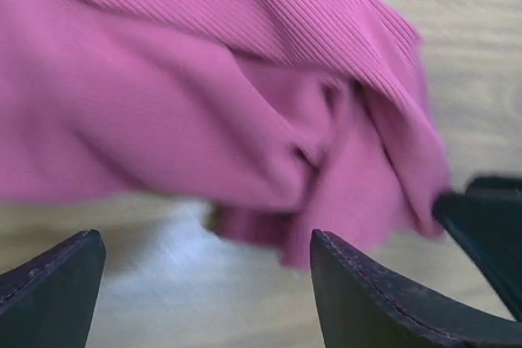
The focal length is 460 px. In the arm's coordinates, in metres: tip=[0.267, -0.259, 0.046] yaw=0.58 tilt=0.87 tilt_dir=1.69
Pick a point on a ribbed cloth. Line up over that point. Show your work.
Ribbed cloth: at (59, 51)
Where the gripper would land: (165, 221)
Gap right in the image ≈ -0.041 m
Gap up in the image ≈ 0.058 m
Image right, in the arm's axes = (cos(yaw), sin(yaw)) = (cos(0.58), sin(0.58)) = (0.836, 0.548)
Image up, in the arm's axes = (-sin(yaw), cos(yaw)) = (-0.548, 0.836)
Move = gap right × image right + gap up × image up = -0.041 × (0.836, 0.548) + 0.058 × (-0.548, 0.836) = (-0.066, 0.026) m
New position = tip + move = (0.267, -0.259) + (-0.066, 0.026) = (0.201, -0.233) m
Distance to move = √((-0.066)² + 0.026²) = 0.071 m
Already lined up (within 0.02 m)? 0.071 ≥ 0.02, so no
